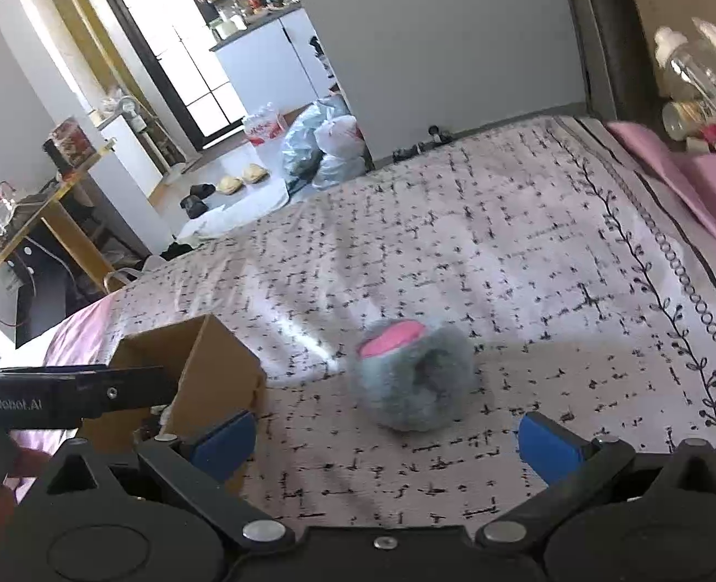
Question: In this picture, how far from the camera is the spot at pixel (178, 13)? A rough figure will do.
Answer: approx. 2.4 m

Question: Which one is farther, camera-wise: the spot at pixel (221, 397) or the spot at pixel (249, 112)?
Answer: the spot at pixel (249, 112)

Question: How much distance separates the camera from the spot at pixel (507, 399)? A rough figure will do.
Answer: approx. 0.3 m

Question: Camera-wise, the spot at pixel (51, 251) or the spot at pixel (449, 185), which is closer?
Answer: the spot at pixel (449, 185)

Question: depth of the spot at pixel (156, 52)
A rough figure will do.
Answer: approx. 2.6 m

